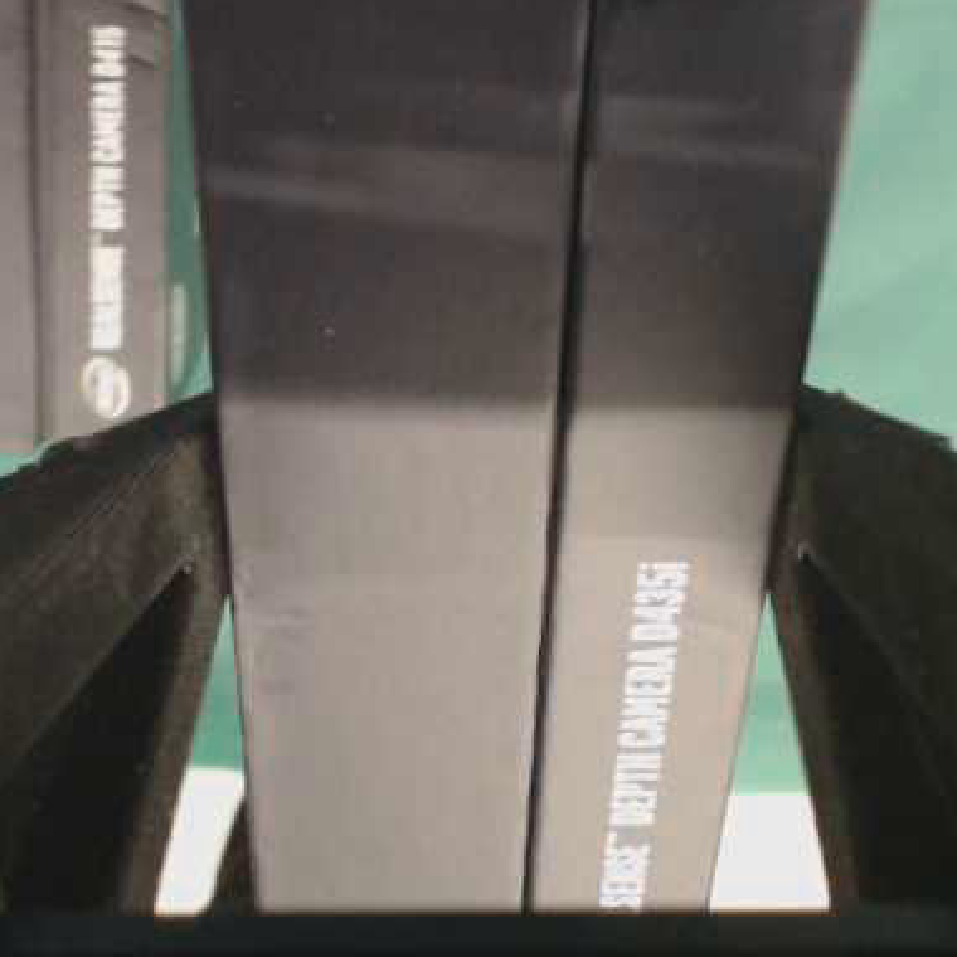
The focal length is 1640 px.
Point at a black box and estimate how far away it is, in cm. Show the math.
Location: (517, 253)
Edges: (212, 329), (809, 329)
Size in the image = 809 − 212 = 597 px
Actual size ≈ 4.5 cm
Depth = focal length × actual size / size in the image = 1640 × 4.5 / 597 = 12.4 cm
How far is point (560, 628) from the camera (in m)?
0.143
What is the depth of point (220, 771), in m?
0.433
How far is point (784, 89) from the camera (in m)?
0.110
